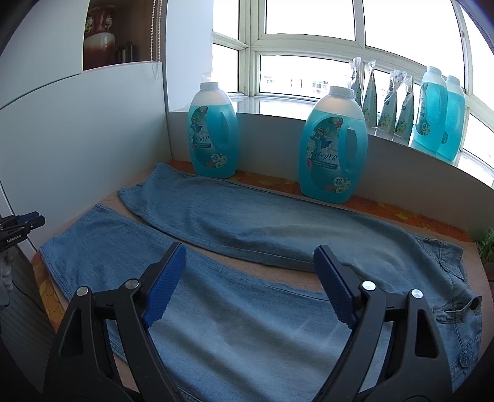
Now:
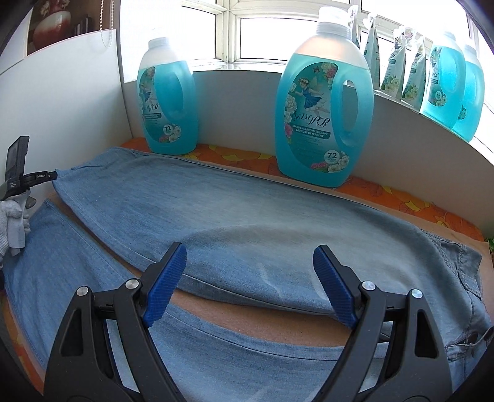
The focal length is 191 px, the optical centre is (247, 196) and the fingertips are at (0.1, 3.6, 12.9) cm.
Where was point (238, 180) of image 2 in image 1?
[274, 198]
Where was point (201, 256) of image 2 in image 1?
[257, 241]
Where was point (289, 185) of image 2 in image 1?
[309, 201]
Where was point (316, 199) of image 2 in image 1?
[328, 211]
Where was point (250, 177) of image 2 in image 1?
[282, 196]
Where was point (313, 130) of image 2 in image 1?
[326, 163]
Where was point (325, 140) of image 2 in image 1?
[334, 170]
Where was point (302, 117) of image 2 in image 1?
[318, 154]
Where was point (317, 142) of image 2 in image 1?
[329, 171]
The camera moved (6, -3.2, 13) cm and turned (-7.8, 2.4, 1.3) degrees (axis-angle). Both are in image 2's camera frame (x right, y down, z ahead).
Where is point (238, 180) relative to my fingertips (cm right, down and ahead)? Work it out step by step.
In image 1: (274, 198)
Lens distortion: small
With the camera's turn undone = (274, 198) rotated by (7.8, -2.4, -1.3) degrees = (266, 171)
Disparity in x = 266 - 238 = 28 px
Pixels from centre = 266 - 247 = 19 px
Depth = (focal length * move right - pixels from centre * move ahead) / disparity = (191 * 6 - 19 * 13) / 28 = (1146 - 247) / 28 = 899 / 28 = 32.1 cm
Right of the camera = (x - centre x) * depth / focal length = (238 - 247) * 32.1 / 191 = -1.5 cm
Down from the camera = (y - centre y) * depth / focal length = (180 - 196) * 32.1 / 191 = -2.7 cm
From the fingertips = (right, down, depth) - fingertips = (-1.5, -2.7, 32.1) - (0.1, 3.6, 12.9) = (-1.6, -6.3, 19.2) cm
Would the fingertips close on that exact spot? no
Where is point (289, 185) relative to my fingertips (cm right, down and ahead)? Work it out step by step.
In image 1: (309, 201)
Lens distortion: too large to triangulate
Depth by eye: about 31.1 cm
Right of the camera: about 7.0 cm
Down from the camera: about -1.8 cm
From the fingertips = (right, down, depth) - fingertips = (7.0, -1.8, 31.1) - (0.1, 3.6, 12.9) = (6.9, -5.4, 18.2) cm
Would the fingertips close on that exact spot? no
